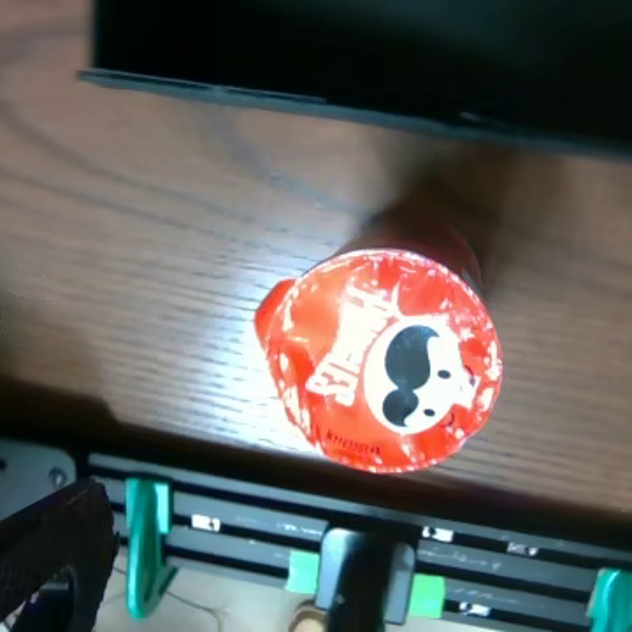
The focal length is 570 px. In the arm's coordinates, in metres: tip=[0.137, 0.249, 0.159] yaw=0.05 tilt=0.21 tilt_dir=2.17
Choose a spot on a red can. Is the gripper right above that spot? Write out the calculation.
Red can: pixel (376, 332)
Where the gripper would land: (408, 366)
Gap right in the picture ~ -0.010 m
Gap up in the picture ~ 0.009 m
Picture right, in the arm's axes = (cos(yaw), sin(yaw)) = (cos(0.05), sin(0.05)) = (0.999, 0.050)
Picture up, in the arm's axes = (-sin(yaw), cos(yaw)) = (-0.050, 0.999)
Move = gap right * picture right + gap up * picture up = -0.010 * (0.999, 0.050) + 0.009 * (-0.050, 0.999) = (-0.010, 0.008) m
New position = tip + move = (0.137, 0.249) + (-0.010, 0.008) = (0.127, 0.257) m
Length of the move = sqrt((-0.010)**2 + 0.008**2) = 0.013 m
Lined up (within 0.02 m)? 0.013 < 0.02, so yes
